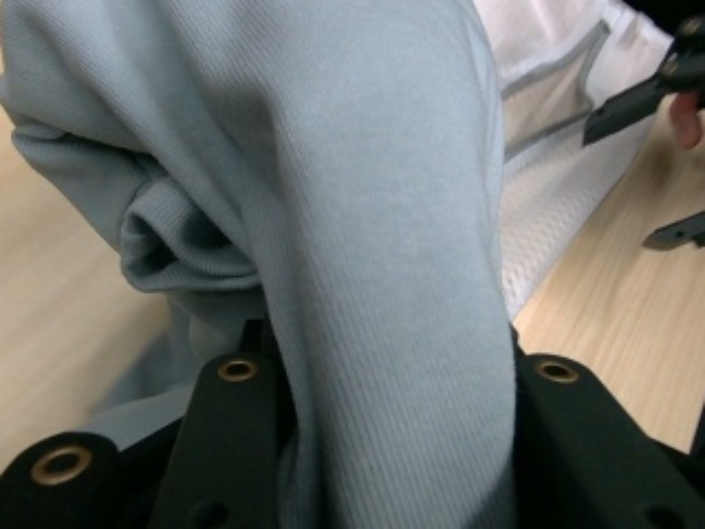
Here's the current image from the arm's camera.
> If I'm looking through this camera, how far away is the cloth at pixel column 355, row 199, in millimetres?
67 mm
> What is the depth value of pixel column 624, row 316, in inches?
10.8 in
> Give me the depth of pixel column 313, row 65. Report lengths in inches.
2.8 in
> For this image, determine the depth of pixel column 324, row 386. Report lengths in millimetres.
66 mm
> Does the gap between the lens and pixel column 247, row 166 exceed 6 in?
no
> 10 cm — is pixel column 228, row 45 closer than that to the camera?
yes
